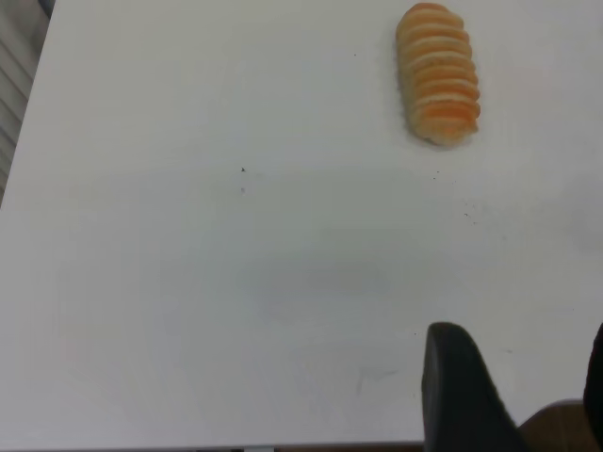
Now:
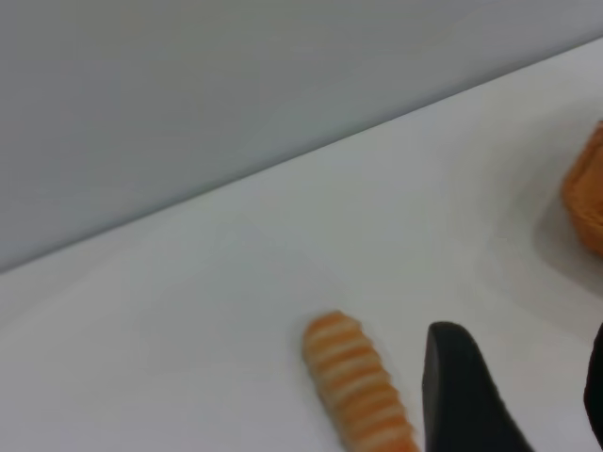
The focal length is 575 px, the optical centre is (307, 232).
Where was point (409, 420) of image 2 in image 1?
[479, 113]
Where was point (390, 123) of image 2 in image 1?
out of view
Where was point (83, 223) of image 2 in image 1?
out of view
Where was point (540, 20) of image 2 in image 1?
out of view
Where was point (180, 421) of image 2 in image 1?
[266, 57]
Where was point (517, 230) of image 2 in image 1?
out of view
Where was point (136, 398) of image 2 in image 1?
[233, 30]
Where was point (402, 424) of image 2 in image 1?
[474, 97]
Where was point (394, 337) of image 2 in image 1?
[492, 50]
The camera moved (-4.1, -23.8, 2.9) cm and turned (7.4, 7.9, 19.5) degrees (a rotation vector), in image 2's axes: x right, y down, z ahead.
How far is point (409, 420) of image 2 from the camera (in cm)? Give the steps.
In image 1: (479, 113)
Lens distortion: small
Corrected for the turn = (479, 113) rotated by (-7.4, -7.9, -19.5) degrees = (360, 155)
Parallax in y = 155 - 420 = -265 px
Pixels from centre = 155 - 232 = -77 px
Depth = (focal length · move down - pixels from centre · move ahead) / parallax = (575 · (-23.8) - (-77) · 2.9) / (-265) = (-13685 - (-223.3)) / (-265) = -13461.7 / (-265) = 50.8 cm
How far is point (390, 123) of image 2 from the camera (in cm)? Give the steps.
In image 1: out of view, so can't triangulate
Depth ≈ 72.2 cm
